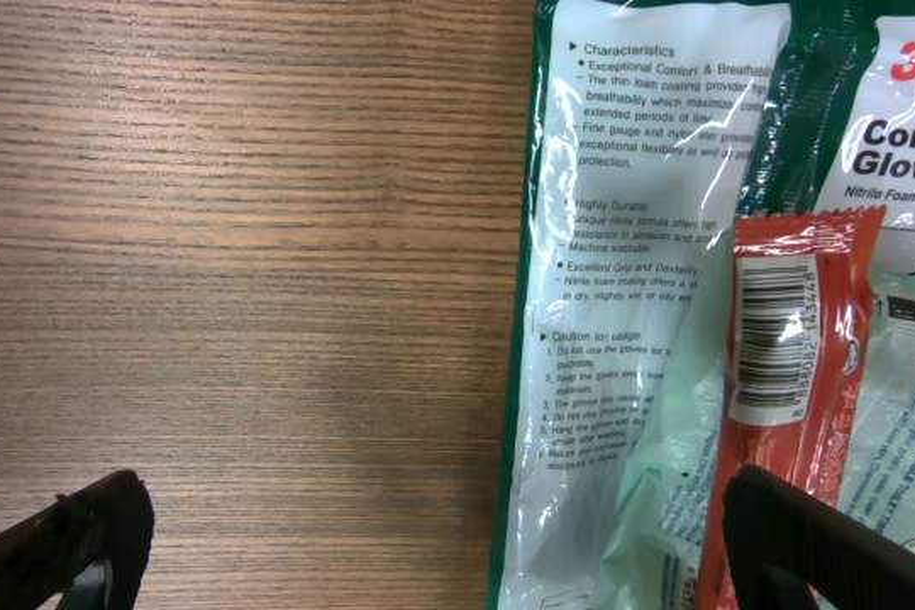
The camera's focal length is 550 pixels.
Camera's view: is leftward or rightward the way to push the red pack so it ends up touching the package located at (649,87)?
leftward

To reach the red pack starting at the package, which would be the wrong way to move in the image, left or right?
left

